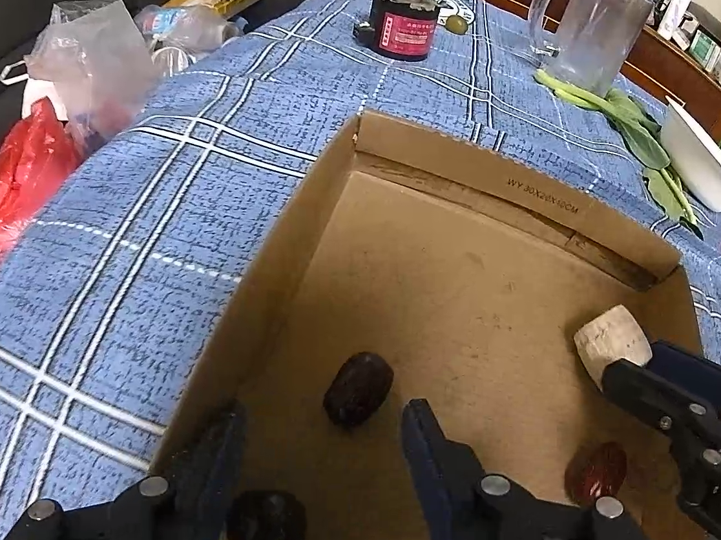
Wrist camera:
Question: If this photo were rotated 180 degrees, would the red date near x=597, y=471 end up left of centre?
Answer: Yes.

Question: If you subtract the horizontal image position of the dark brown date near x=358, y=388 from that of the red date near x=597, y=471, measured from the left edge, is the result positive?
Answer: Yes.

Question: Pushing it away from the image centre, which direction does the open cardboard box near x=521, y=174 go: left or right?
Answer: Right.

